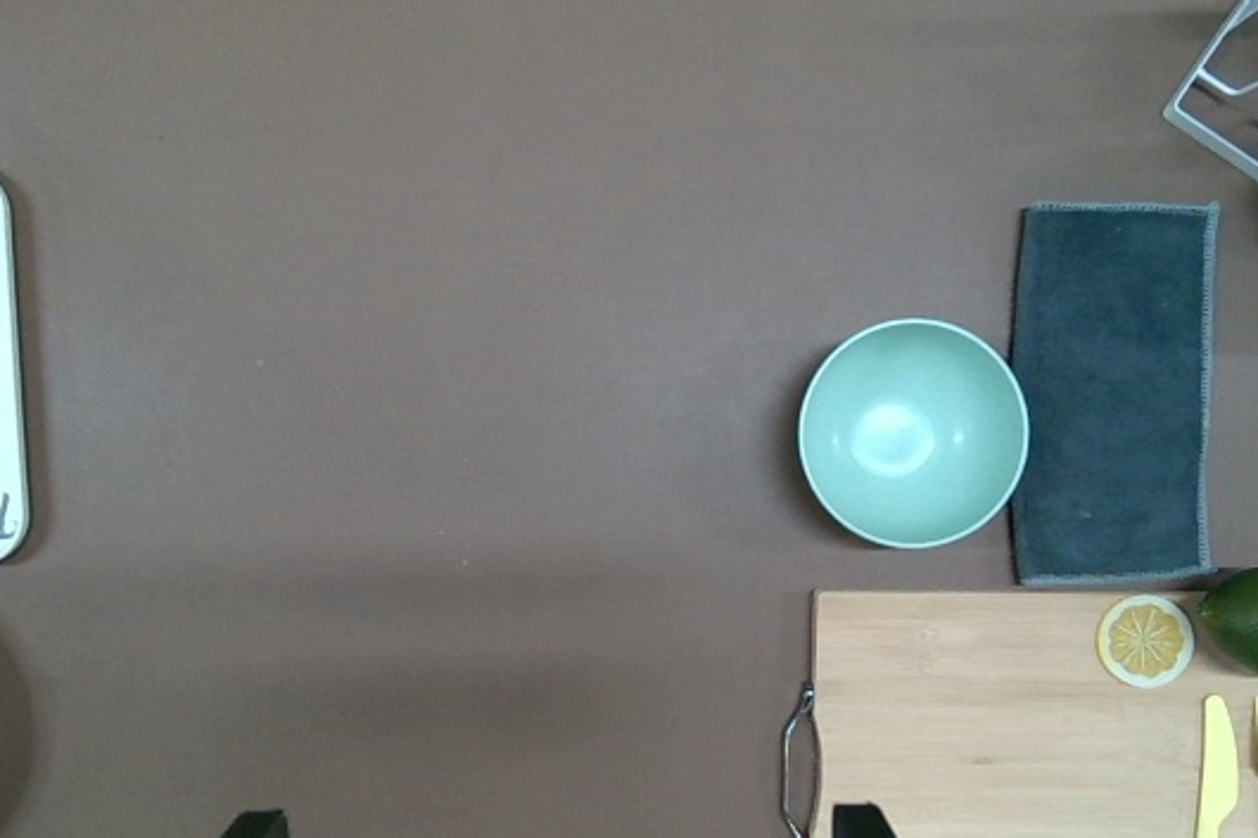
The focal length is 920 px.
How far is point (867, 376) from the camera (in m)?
0.567
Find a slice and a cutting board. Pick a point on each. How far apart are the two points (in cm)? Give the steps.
Slice: pixel (1145, 642), depth ≈ 57.1 cm
Cutting board: pixel (1033, 779), depth ≈ 57.7 cm
Difference in the image plane ≈ 11.1 cm
Depth difference = 57.7 − 57.1 = 0.6 cm
Total distance = √(difference in the image plane² + depth difference²) = √(11.1² + 0.6²) = 11.1 cm
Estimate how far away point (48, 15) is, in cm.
59.7
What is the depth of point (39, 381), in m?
0.603
